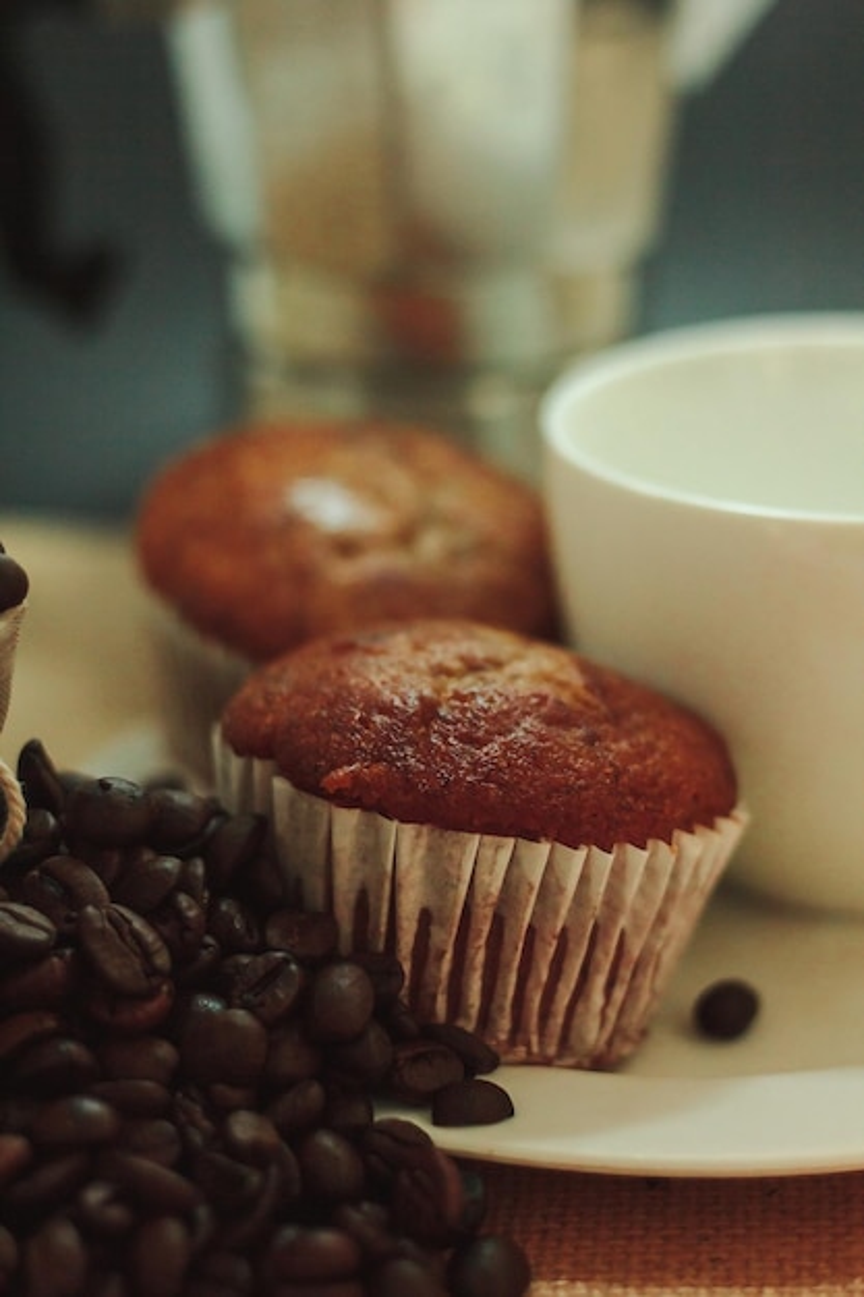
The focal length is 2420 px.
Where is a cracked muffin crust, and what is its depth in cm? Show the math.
Location: (483, 736)
Opposite edges: (235, 695), (732, 777)
Apparent size = sqrt((732 - 235)**2 + (777 - 695)**2) = 504 px
Real size ~ 6.4 cm
Distance from the camera = focal length * real size / apparent size = 2420 * 6.4 / 504 = 30.7 cm
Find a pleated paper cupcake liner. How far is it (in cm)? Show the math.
Location: (500, 916)
Opposite edges: (218, 792), (674, 966)
Apparent size = sqrt((674 - 218)**2 + (966 - 792)**2) = 488 px
Real size ~ 6.2 cm
Distance from the camera = focal length * real size / apparent size = 2420 * 6.2 / 488 = 30.7 cm
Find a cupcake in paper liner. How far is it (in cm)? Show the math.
Location: (492, 823)
Opposite edges: (243, 686), (686, 935)
Apparent size = sqrt((686 - 243)**2 + (935 - 686)**2) = 508 px
Real size ~ 6.5 cm
Distance from the camera = focal length * real size / apparent size = 2420 * 6.5 / 508 = 31.0 cm
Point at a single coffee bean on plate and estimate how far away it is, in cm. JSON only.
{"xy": [471, 1103], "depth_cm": 29.0}
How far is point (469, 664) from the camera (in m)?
0.32
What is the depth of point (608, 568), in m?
0.34
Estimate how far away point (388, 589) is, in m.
0.37
